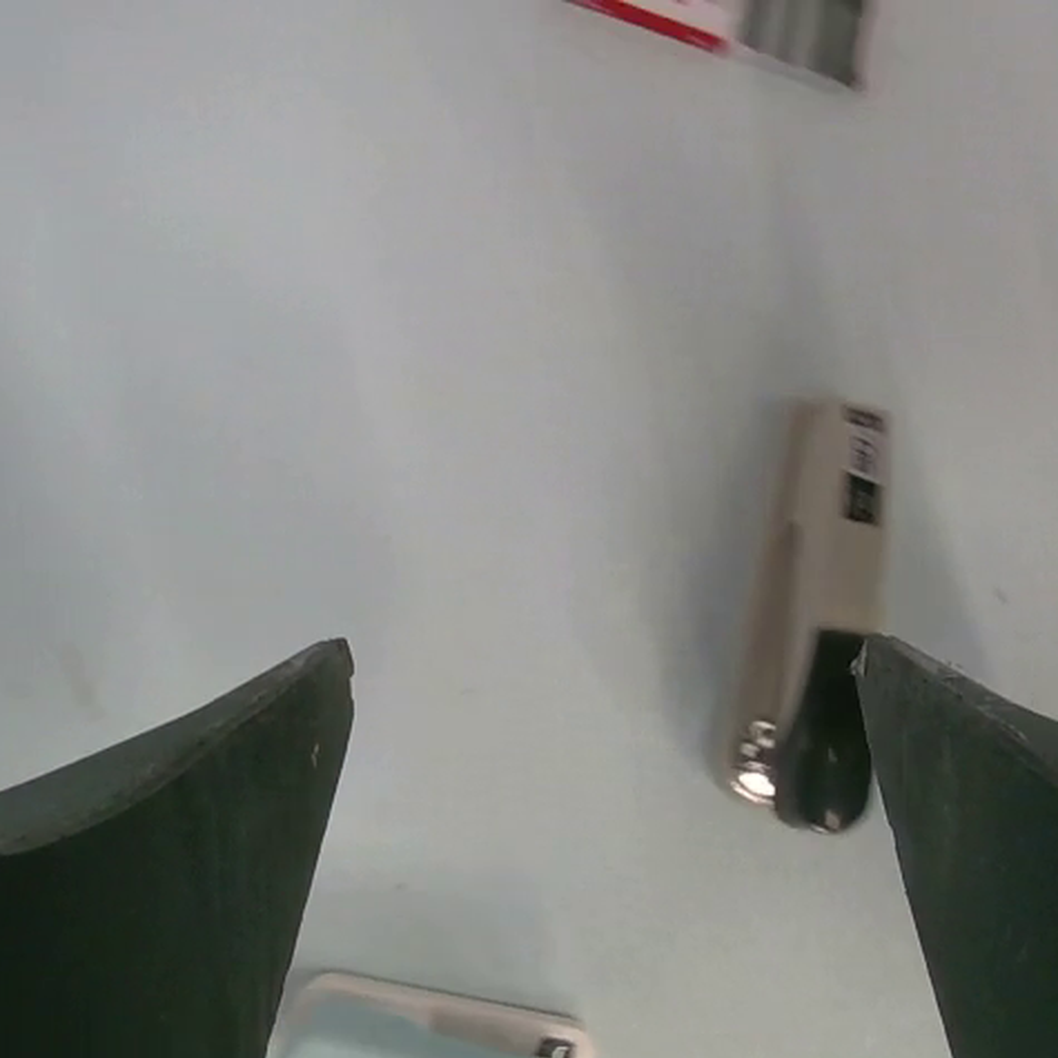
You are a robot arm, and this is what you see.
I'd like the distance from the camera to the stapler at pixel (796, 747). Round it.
roughly 28cm
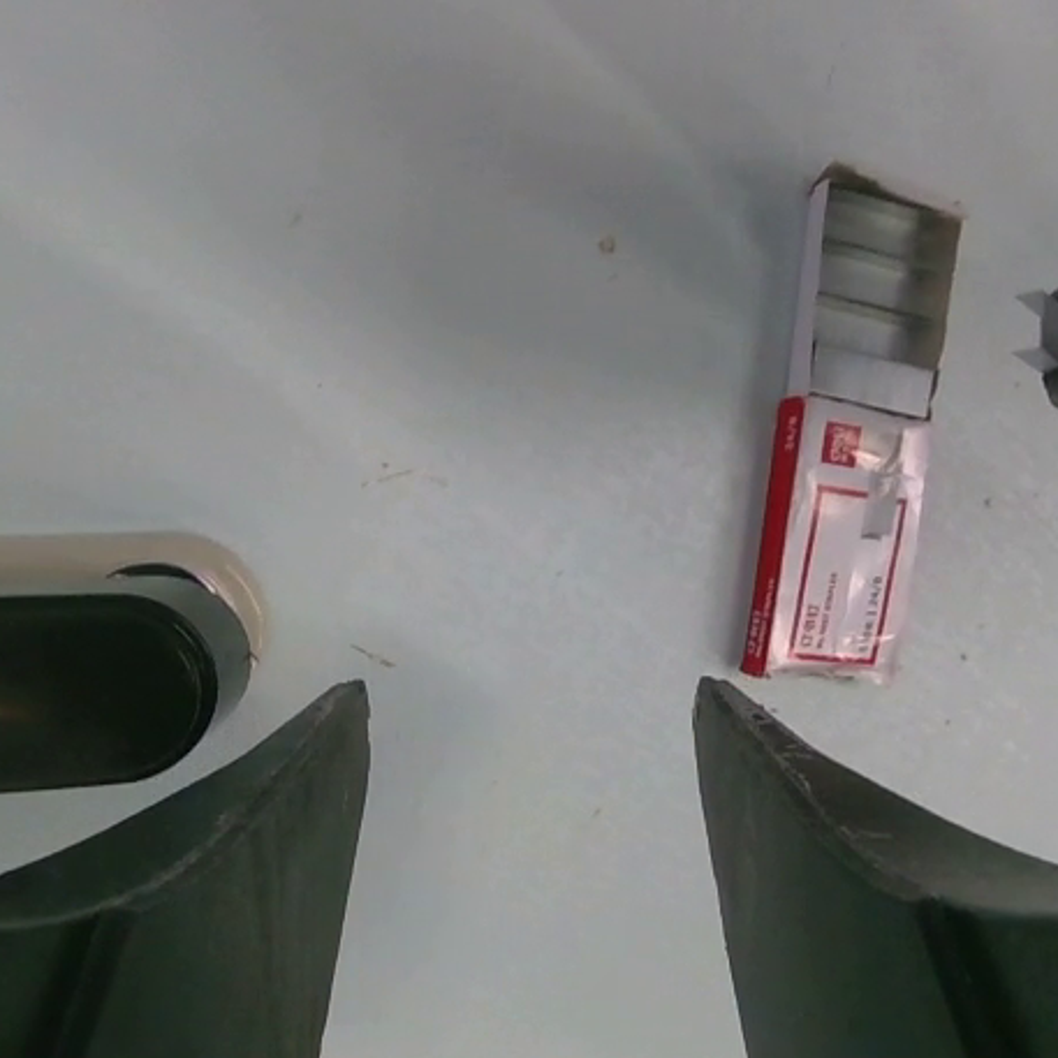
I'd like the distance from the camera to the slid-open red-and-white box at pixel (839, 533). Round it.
roughly 22cm
